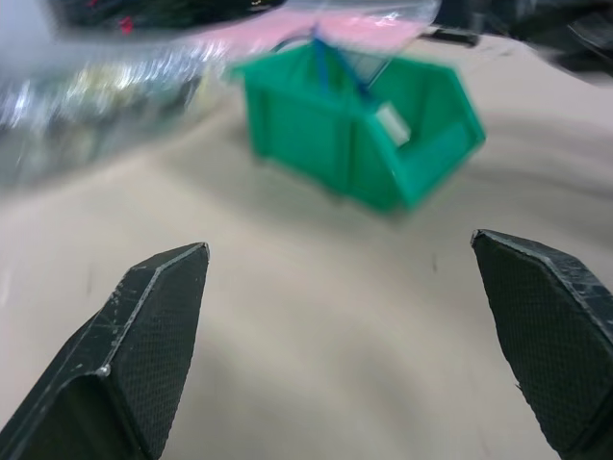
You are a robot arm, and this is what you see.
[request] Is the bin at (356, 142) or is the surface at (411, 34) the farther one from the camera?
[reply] The surface at (411, 34).
